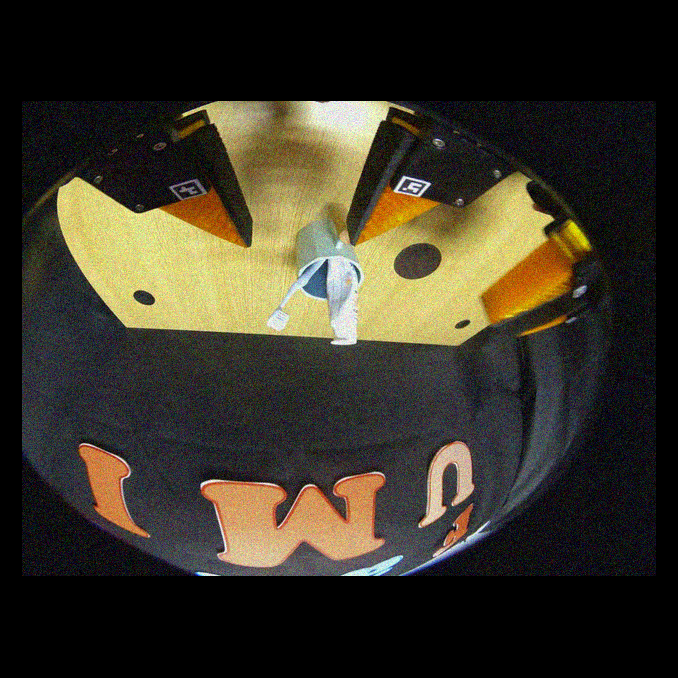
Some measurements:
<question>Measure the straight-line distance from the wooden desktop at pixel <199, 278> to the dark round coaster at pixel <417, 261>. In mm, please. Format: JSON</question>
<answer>{"result_mm": 400}</answer>
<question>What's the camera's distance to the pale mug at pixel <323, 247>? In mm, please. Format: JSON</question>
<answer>{"result_mm": 215}</answer>
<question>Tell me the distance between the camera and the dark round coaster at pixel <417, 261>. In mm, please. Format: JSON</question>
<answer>{"result_mm": 339}</answer>
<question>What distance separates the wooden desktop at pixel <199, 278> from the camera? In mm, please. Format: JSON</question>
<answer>{"result_mm": 311}</answer>
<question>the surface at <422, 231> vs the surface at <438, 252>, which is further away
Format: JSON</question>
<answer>{"result": "surface at <438, 252>"}</answer>
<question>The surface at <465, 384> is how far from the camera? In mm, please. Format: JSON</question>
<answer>{"result_mm": 666}</answer>
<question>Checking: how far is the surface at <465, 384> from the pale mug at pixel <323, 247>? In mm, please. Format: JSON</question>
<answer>{"result_mm": 737}</answer>
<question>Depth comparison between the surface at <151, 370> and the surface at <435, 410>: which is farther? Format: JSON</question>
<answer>{"result": "surface at <435, 410>"}</answer>
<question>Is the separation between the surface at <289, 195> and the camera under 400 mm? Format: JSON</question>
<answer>{"result": true}</answer>
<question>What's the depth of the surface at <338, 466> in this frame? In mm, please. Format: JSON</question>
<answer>{"result_mm": 361}</answer>
